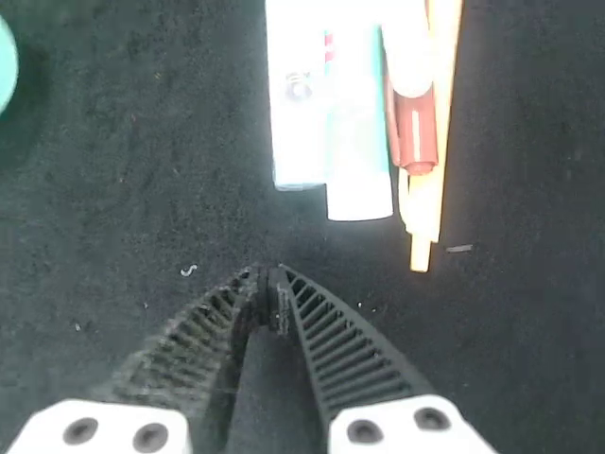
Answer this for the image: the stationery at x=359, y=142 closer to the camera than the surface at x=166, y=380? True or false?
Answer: false
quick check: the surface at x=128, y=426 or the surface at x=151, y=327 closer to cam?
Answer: surface at x=128, y=426
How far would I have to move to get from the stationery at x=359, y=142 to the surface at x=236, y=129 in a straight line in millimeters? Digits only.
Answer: 41
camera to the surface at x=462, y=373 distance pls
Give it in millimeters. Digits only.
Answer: 145
